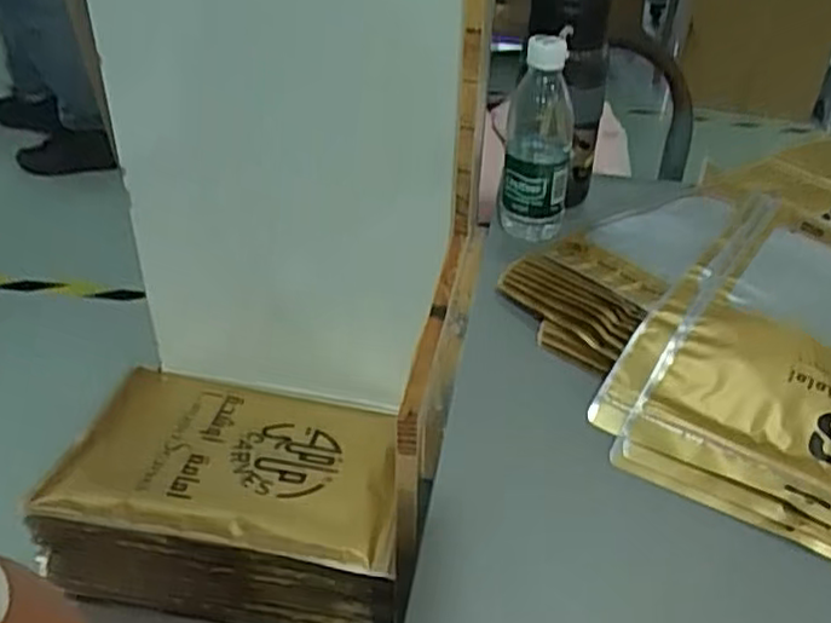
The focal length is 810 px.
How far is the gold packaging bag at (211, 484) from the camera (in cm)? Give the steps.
Endpoints: (28, 496), (394, 561)
Physical size ≈ 37.9 cm
Apparent size = √((394 - 28)² + (561 - 496)²) = 372 px
Depth = focal length × physical size / apparent size = 810 × 37.9 / 372 = 82.5 cm
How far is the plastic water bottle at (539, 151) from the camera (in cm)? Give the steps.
Endpoints: (555, 35), (527, 241)
Physical size ≈ 18.5 cm
Apparent size = √((555 - 527)² + (241 - 35)²) = 208 px
Depth = focal length × physical size / apparent size = 810 × 18.5 / 208 = 72.0 cm
